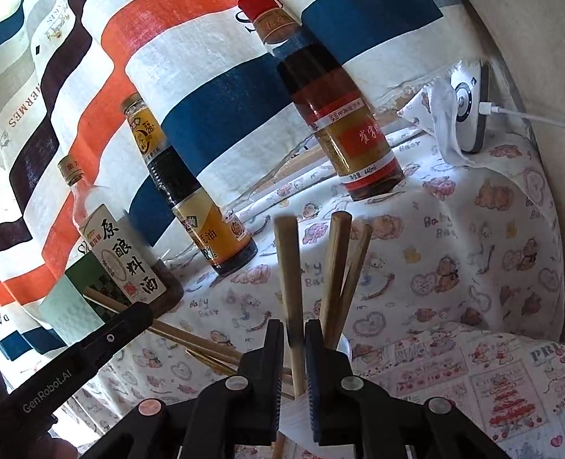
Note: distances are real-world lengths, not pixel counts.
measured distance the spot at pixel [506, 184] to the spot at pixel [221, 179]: 25.9 cm
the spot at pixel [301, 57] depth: 23.7 cm
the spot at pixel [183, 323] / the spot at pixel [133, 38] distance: 32.2 cm
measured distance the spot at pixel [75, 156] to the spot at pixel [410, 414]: 46.1 cm
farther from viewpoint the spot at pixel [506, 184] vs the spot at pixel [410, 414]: The spot at pixel [506, 184]
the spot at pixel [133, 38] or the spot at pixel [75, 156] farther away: The spot at pixel [75, 156]
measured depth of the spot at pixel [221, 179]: 25.1 cm
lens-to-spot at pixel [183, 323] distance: 31.4 cm
